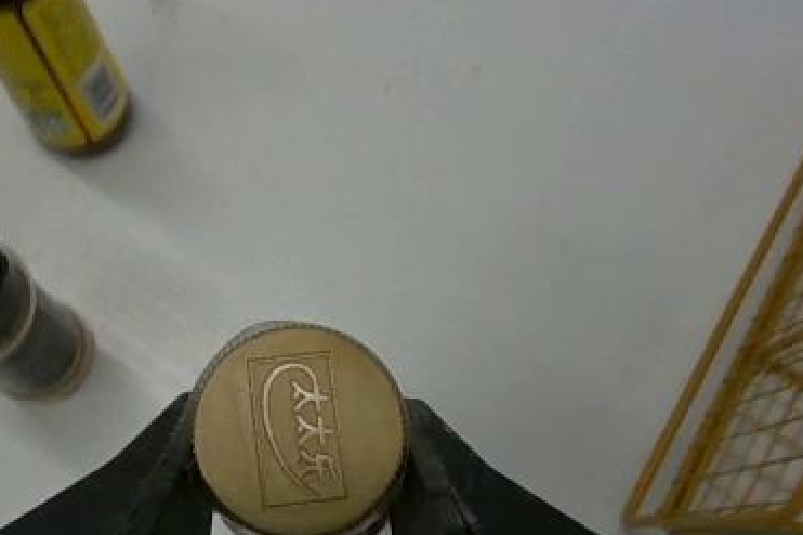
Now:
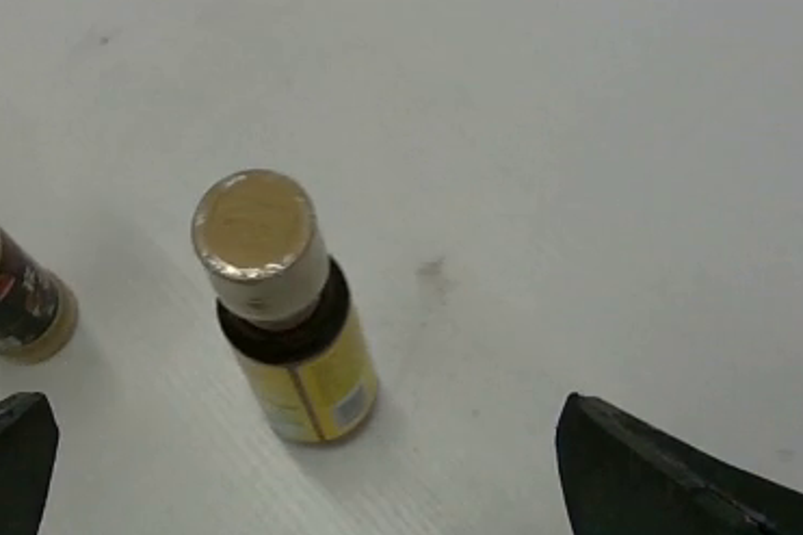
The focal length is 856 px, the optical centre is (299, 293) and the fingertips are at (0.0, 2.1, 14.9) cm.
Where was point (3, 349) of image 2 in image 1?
out of view
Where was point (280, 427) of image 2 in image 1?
[45, 133]
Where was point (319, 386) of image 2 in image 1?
[56, 47]
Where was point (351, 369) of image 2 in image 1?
[83, 37]
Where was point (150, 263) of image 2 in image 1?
out of view
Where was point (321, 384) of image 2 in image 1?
[57, 44]
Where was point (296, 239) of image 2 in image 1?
out of view
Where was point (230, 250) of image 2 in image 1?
out of view
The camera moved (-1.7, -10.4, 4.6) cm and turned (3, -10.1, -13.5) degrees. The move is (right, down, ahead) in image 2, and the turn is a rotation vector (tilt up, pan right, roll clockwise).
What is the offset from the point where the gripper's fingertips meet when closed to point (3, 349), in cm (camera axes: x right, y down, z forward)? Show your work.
Match in image 1: out of view, so can't triangulate
Depth ≈ 33.1 cm
Right of the camera = (x - centre x) · depth / focal length = (3 - 299) · 33.1 / 856 = -11.4 cm
Down from the camera = (y - centre y) · depth / focal length = (349 - 293) · 33.1 / 856 = 2.2 cm
Offset = (right, down, depth) - fingertips = (-11.4, 2.2, 33.1) - (0.0, 2.1, 14.9) = (-11.4, 0.1, 18.2) cm
Between the fingers? no
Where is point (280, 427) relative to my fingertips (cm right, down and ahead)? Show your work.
Match in image 1: (45, 133)
Lens distortion: small
With the camera's turn undone = (45, 133) rotated by (-3, 10.1, 13.5) degrees = (240, 148)
Disparity in y = 148 - 427 = -279 px
Pixels from centre = 148 - 293 = -145 px
Depth = (focal length · move down - pixels from centre · move ahead) / disparity = (856 · (-10.4) - (-145) · 4.6) / (-279) = (-8902.4 - (-667)) / (-279) = -8235.4 / (-279) = 29.5 cm
Right of the camera = (x - centre x) · depth / focal length = (280 - 299) · 29.5 / 856 = -0.7 cm
Down from the camera = (y - centre y) · depth / focal length = (427 - 293) · 29.5 / 856 = 4.6 cm
Offset = (right, down, depth) - fingertips = (-0.7, 4.6, 29.5) - (0.0, 2.1, 14.9) = (-0.7, 2.5, 14.6) cm
Between the fingers? no
